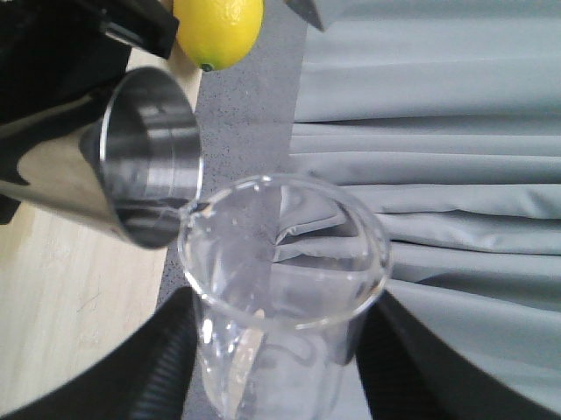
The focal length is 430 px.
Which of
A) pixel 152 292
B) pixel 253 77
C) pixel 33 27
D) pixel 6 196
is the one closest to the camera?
pixel 33 27

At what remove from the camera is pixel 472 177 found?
59.9 cm

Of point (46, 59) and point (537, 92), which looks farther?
point (537, 92)

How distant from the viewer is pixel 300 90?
2.352 ft

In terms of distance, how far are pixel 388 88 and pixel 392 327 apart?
630mm

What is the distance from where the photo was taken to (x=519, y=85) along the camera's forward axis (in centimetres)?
61.5

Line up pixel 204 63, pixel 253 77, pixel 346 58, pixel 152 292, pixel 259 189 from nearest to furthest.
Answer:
pixel 259 189 < pixel 204 63 < pixel 152 292 < pixel 253 77 < pixel 346 58

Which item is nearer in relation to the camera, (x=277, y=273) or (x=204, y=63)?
(x=277, y=273)

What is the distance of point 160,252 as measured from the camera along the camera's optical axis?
1.089ft

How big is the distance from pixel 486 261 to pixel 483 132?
0.635 ft

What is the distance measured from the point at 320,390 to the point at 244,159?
42.2 centimetres

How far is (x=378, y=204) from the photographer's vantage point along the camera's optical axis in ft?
2.018

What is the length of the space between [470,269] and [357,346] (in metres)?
0.505

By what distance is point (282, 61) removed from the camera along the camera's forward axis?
0.630 metres

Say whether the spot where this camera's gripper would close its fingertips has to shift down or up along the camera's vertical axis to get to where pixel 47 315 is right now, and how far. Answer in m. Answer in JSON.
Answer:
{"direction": "down", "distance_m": 0.030}

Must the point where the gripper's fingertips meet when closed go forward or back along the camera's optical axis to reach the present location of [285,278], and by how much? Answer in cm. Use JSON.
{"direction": "forward", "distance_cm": 4.0}

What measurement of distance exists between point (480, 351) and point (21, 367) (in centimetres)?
54.9

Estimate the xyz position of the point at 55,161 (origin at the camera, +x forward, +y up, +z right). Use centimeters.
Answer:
(12.6, 1.2, -6.6)

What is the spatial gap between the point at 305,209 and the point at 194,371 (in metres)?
0.050

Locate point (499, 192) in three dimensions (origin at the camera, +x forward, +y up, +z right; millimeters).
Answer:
(574, 10, 286)

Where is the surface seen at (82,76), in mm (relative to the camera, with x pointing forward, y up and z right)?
(155, 45, -72)

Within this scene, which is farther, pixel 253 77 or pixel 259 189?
pixel 253 77

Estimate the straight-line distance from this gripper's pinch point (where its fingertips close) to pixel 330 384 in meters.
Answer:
0.023

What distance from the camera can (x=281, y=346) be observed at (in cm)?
9.8

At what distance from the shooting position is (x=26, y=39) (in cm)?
13.5

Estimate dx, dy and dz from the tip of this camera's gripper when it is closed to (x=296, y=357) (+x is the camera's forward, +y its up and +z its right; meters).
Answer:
(-0.014, -0.006, 0.002)

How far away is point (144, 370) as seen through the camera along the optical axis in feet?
0.246
